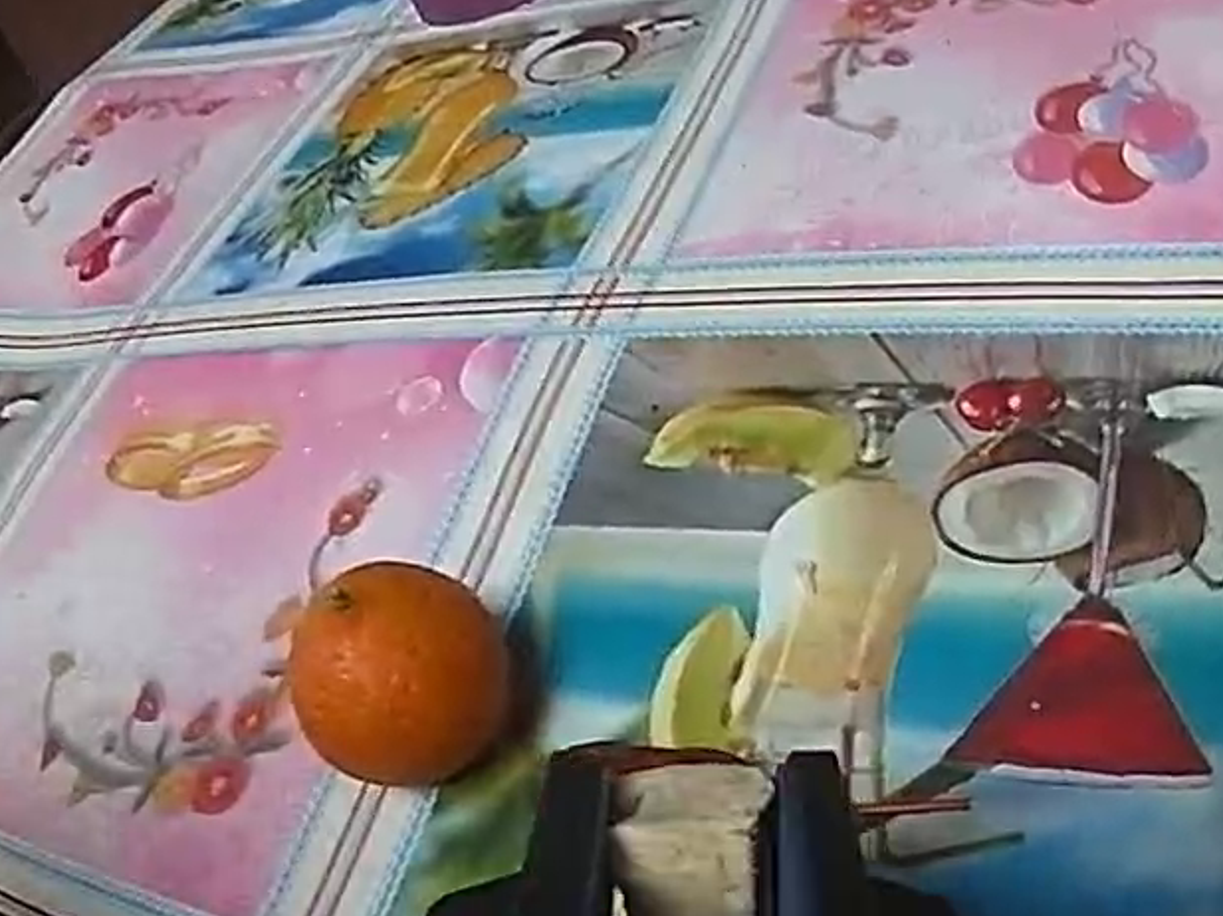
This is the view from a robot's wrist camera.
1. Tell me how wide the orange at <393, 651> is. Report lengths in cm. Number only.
3.2
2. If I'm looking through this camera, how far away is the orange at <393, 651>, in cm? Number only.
16.4
